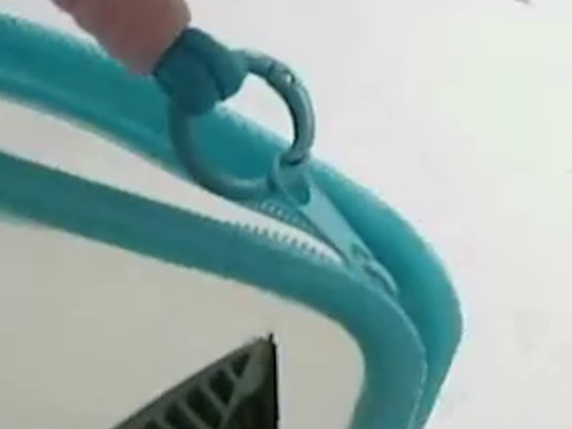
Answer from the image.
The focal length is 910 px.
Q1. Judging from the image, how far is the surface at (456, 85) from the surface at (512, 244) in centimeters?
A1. approx 11.1 centimetres

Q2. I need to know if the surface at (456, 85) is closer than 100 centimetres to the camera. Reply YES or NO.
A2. YES

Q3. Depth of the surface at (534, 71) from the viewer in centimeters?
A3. Depth: 50.8 centimetres.

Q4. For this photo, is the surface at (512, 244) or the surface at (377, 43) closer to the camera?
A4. The surface at (512, 244), it seems.

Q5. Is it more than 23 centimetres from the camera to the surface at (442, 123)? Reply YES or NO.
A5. YES

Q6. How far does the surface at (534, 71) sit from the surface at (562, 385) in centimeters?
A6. Looks like 20.4 centimetres.

